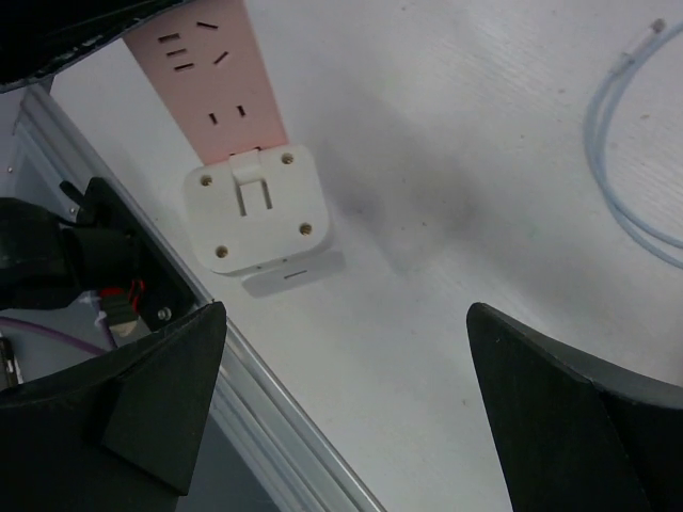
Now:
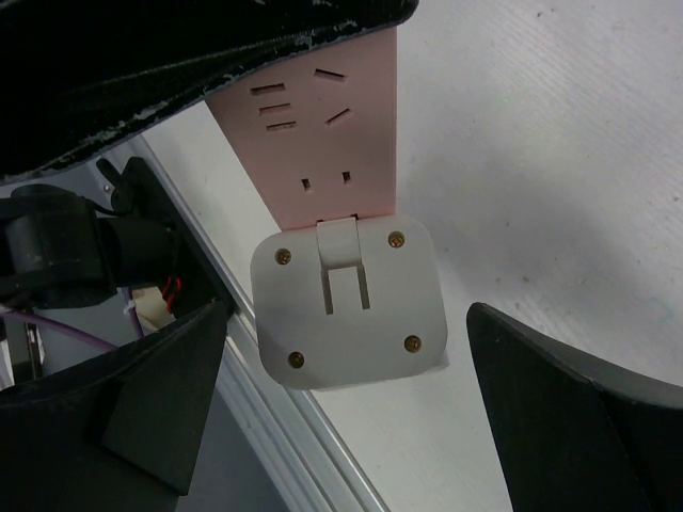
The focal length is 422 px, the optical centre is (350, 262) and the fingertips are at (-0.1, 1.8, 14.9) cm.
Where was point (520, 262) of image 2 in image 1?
[418, 211]
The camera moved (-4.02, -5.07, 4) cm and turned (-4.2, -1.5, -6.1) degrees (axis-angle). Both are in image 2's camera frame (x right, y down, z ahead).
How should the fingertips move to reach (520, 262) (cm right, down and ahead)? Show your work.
Same point in image 1: (418, 211)
Lens distortion: small
Corrected for the turn = (418, 211) rotated by (4.2, 1.5, 6.1) degrees = (437, 187)
Shift in x = 437 - 520 = -83 px
Pixels from centre = 437 - 350 = 87 px
Depth = (focal length * move right - pixels from centre * move ahead) / shift = (422 * (-4.02) - 87 * 4) / (-83) = (-1696.44 - 348) / (-83) = -2044.44 / (-83) = 24.6 cm
Right of the camera = (x - centre x) * depth / focal length = (520 - 350) * 24.6 / 422 = 9.9 cm
Down from the camera = (y - centre y) * depth / focal length = (262 - 262) * 24.6 / 422 = 0.0 cm
Offset = (right, down, depth) - fingertips = (9.9, 0.0, 24.6) - (-0.1, 1.8, 14.9) = (10.0, -1.8, 9.7) cm
Between the fingers? no
